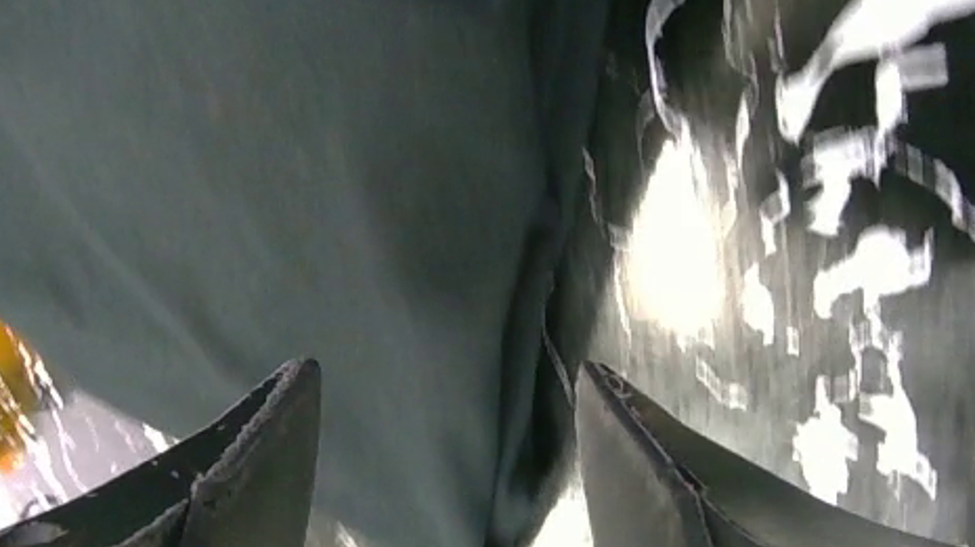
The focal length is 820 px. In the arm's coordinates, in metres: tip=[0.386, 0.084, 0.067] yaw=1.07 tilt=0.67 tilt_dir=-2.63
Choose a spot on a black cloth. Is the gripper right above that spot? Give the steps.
Black cloth: pixel (217, 122)
Spot straight below the gripper: (584, 248)
Error right in the picture ~ -0.066 m
Error up in the picture ~ 0.031 m
Picture right, in the arm's axes = (cos(yaw), sin(yaw)) = (cos(1.07), sin(1.07)) = (0.480, 0.877)
Picture up, in the arm's axes = (-sin(yaw), cos(yaw)) = (-0.877, 0.480)
Move = error right * picture right + error up * picture up = -0.066 * (0.480, 0.877) + 0.031 * (-0.877, 0.480) = (-0.059, -0.043) m
Goal = tip + move = (0.386, 0.084) + (-0.059, -0.043) = (0.327, 0.041) m
Length of the move = sqrt((-0.059)**2 + (-0.043)**2) = 0.073 m
Lined up (within 0.02 m)? 0.073 >= 0.02, so no
